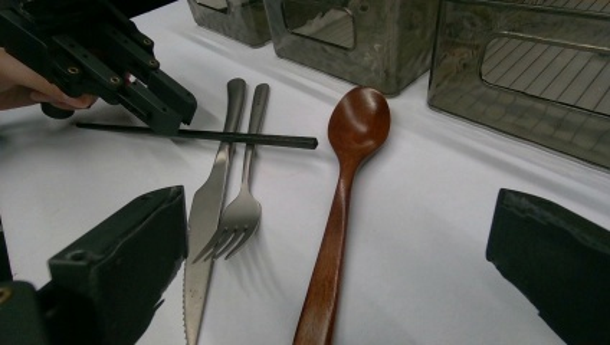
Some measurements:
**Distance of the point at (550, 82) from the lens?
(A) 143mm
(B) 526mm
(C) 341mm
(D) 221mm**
(D) 221mm

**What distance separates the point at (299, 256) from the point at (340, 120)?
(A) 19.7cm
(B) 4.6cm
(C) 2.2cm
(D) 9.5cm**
(D) 9.5cm

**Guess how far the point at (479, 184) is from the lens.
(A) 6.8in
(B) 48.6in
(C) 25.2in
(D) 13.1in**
(A) 6.8in

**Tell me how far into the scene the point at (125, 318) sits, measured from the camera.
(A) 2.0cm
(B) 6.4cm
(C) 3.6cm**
(B) 6.4cm

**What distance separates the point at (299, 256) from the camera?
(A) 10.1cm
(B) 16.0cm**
(B) 16.0cm

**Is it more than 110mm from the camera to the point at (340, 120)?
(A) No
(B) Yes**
(B) Yes

